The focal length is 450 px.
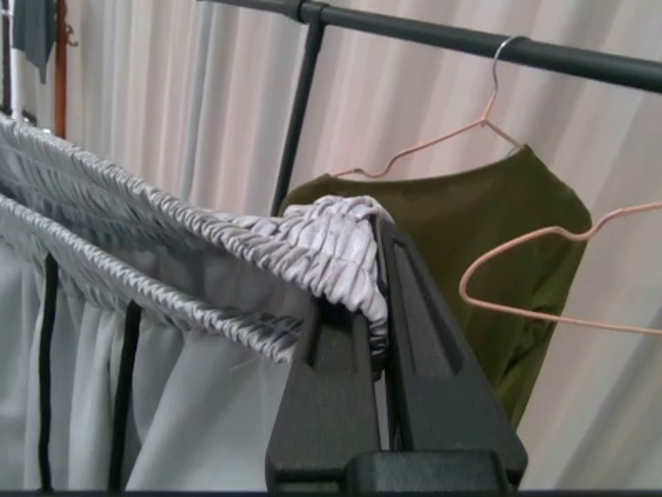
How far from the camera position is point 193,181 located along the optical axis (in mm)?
1953

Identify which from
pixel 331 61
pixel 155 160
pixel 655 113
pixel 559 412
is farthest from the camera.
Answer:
pixel 155 160

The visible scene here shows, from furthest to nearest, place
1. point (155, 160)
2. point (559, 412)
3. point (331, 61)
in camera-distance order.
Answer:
point (155, 160)
point (331, 61)
point (559, 412)

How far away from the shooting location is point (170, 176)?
6.856 feet

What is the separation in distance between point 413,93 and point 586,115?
0.472 metres

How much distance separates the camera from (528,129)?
1095mm

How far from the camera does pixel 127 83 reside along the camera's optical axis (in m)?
2.187

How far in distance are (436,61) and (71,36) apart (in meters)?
2.459

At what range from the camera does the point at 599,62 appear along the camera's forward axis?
409mm

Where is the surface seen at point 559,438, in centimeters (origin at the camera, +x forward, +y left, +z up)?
(111.2, -57.3, -47.7)

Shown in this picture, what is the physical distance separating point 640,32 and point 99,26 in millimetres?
2491

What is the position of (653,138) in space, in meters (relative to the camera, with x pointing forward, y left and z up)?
(0.925, -0.673, 0.229)

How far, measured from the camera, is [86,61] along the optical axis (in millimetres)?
2579

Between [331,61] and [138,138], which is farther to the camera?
[138,138]

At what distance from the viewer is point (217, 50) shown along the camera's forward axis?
5.706ft

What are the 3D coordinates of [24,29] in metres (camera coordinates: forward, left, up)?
(2.527, 1.775, 1.265)

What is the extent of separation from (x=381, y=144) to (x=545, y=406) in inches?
33.78

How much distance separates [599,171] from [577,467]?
71.4 cm

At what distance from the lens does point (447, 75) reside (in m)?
1.221

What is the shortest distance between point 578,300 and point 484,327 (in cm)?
57.1

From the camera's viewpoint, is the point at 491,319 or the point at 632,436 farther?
the point at 632,436

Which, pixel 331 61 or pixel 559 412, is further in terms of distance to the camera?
pixel 331 61

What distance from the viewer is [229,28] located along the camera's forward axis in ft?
5.601
